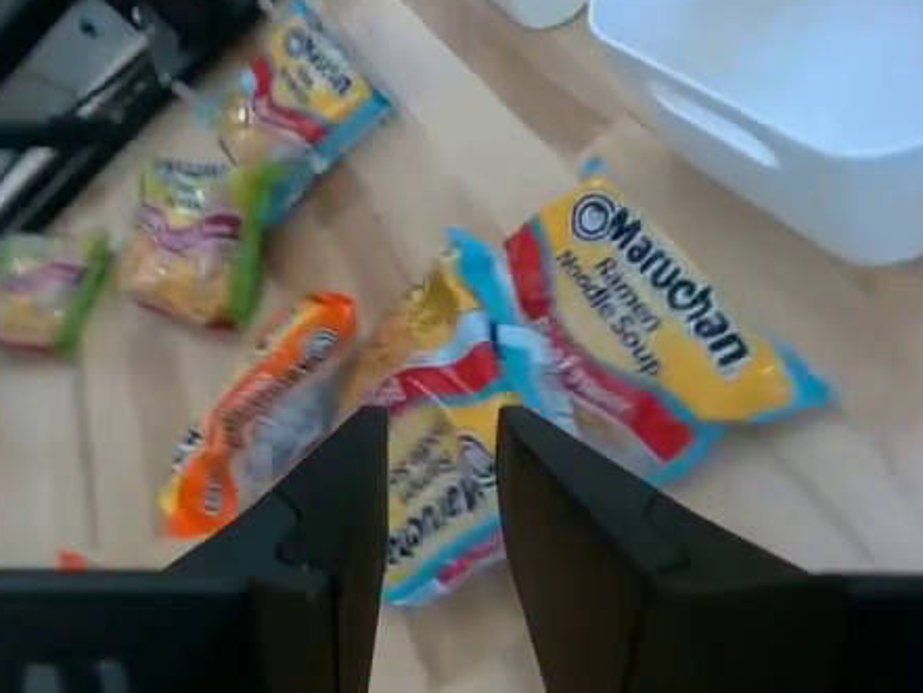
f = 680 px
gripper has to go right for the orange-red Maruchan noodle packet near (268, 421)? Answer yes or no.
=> No.
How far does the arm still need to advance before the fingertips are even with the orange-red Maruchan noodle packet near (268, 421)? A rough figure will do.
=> 17 centimeters.
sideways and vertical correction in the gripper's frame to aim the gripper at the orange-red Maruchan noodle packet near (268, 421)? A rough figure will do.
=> Left by 6 centimeters; down by 9 centimeters.
